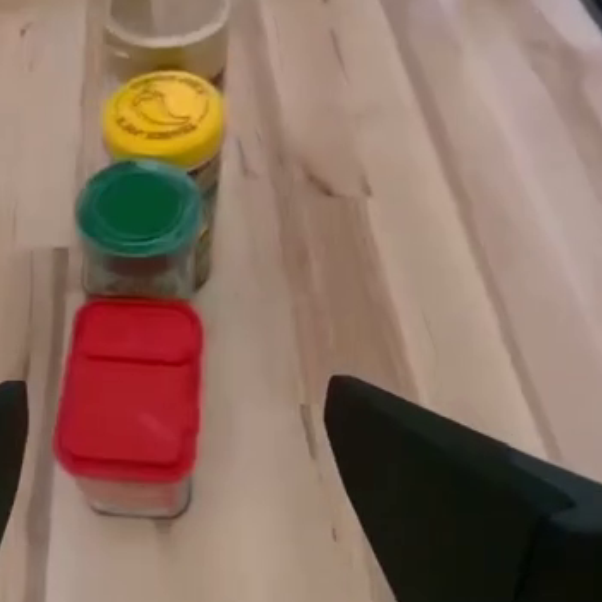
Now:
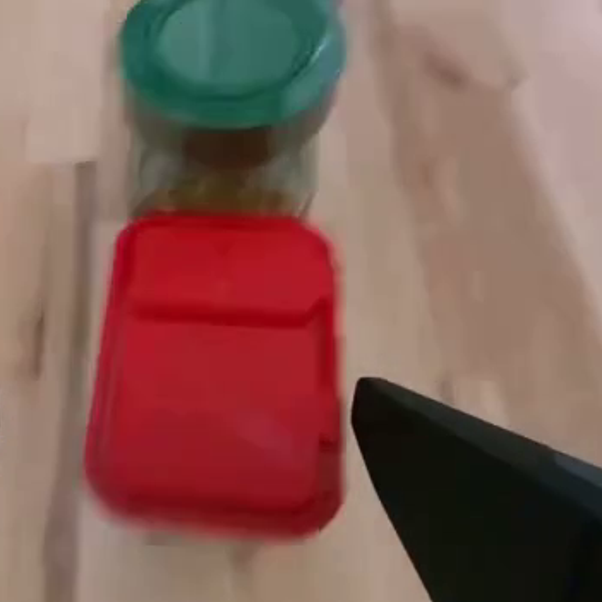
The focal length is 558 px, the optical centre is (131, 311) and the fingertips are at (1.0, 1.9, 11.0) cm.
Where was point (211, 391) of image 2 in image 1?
[127, 402]
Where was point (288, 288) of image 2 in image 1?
[173, 345]
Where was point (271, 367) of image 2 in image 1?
[161, 389]
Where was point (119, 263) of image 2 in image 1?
[75, 327]
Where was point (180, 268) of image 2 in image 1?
[112, 332]
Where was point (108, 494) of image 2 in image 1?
[68, 461]
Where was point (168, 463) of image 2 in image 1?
[101, 442]
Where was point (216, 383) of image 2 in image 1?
[130, 398]
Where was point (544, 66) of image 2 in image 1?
[388, 186]
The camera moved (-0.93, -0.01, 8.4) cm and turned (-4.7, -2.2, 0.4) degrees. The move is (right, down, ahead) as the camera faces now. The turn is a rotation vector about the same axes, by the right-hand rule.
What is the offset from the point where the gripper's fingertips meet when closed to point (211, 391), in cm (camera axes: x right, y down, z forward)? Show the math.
In image 1: (127, 402)
Lens distortion: small
Without the rotation = (127, 402) rotated by (4.7, 2.2, -0.4) degrees = (149, 356)
Shift in x = 149 - 211 = -62 px
Pixels from centre = 149 - 131 = 18 px
Depth = (focal length · move right - pixels from centre · move ahead) / shift = (558 · (-0.93) - 18 · 8.4) / (-62) = (-518.94 - 151.2) / (-62) = -670.14 / (-62) = 10.8 cm
Right of the camera = (x - centre x) · depth / focal length = (211 - 131) · 10.8 / 558 = 1.5 cm
Down from the camera = (y - centre y) · depth / focal length = (391 - 311) · 10.8 / 558 = 1.5 cm
Offset = (right, down, depth) - fingertips = (1.5, 1.5, 10.8) - (1.0, 1.9, 11.0) = (0.5, -0.4, -0.2) cm
Would closing now pinch that exact spot? yes
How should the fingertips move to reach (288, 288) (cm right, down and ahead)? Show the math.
In image 1: (173, 345)
Lens distortion: small
Without the rotation = (173, 345) rotated by (4.7, 2.2, -0.4) degrees = (195, 299)
Shift in x = 195 - 288 = -93 px
Pixels from centre = 195 - 131 = 64 px
Depth = (focal length · move right - pixels from centre · move ahead) / shift = (558 · (-0.93) - 64 · 8.4) / (-93) = (-518.94 - 537.6) / (-93) = -1056.54 / (-93) = 11.4 cm
Right of the camera = (x - centre x) · depth / focal length = (288 - 131) · 11.4 / 558 = 3.2 cm
Down from the camera = (y - centre y) · depth / focal length = (288 - 311) · 11.4 / 558 = -0.5 cm
Offset = (right, down, depth) - fingertips = (3.2, -0.5, 11.4) - (1.0, 1.9, 11.0) = (2.2, -2.4, 0.4) cm
Would closing now pinch that exact spot? no
